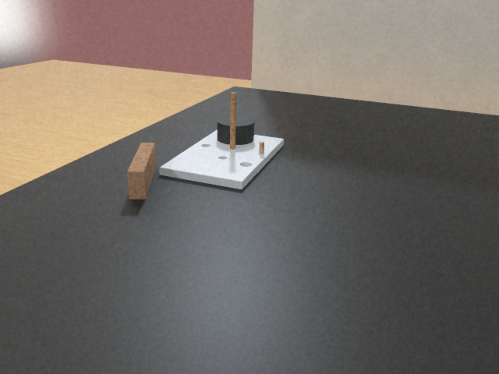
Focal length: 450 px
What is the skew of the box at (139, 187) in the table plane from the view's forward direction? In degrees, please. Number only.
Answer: 5
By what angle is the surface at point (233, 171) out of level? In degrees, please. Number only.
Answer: 0
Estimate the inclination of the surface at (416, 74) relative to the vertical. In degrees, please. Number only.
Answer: 0
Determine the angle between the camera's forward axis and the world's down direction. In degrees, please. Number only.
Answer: 66
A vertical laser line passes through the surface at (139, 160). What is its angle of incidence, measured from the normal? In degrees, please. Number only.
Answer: 0
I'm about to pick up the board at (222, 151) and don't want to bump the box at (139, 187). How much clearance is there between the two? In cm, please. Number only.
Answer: 0.6
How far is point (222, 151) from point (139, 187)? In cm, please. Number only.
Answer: 13.3
